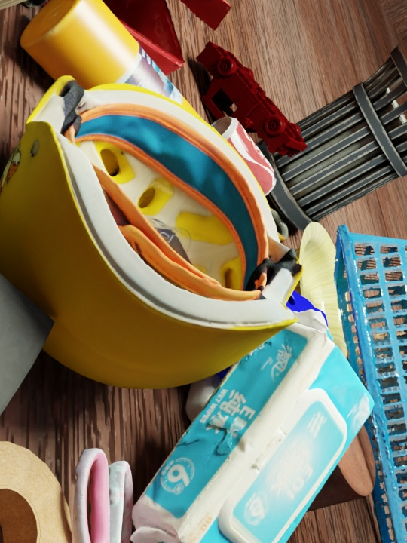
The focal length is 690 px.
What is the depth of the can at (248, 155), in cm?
82.1
